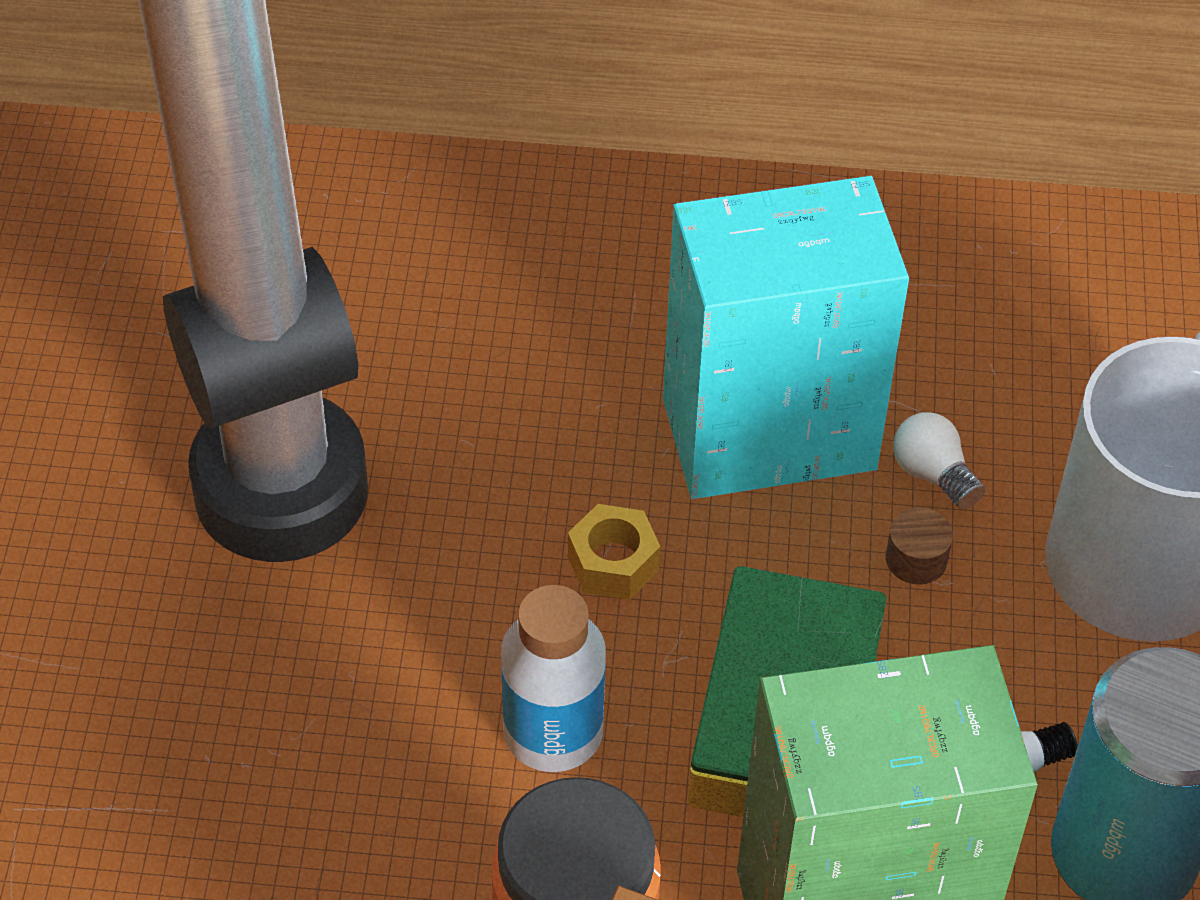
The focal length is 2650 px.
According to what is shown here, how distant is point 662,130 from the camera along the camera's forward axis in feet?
8.09

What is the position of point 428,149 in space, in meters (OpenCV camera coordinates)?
(-0.093, -0.163, 1.433)

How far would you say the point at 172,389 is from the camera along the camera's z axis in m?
1.33

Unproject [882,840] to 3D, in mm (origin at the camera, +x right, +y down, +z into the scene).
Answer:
(110, 152, 1030)

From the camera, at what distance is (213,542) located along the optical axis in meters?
1.27

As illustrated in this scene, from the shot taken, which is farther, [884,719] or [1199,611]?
[1199,611]

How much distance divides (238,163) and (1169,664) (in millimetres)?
436

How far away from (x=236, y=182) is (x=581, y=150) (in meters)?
0.37

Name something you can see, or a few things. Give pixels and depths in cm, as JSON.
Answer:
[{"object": "nut", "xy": [618, 531], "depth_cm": 126.9}, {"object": "bottle", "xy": [553, 681], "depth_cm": 114.5}]

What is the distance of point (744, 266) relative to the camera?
1.19 meters

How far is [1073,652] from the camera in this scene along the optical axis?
1.24 m

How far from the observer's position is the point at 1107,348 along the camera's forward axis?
1356 millimetres

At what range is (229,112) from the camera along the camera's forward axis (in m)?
1.07

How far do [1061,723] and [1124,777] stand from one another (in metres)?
0.12

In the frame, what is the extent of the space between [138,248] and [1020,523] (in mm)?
478

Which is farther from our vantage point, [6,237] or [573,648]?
[6,237]

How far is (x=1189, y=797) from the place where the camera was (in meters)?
1.07
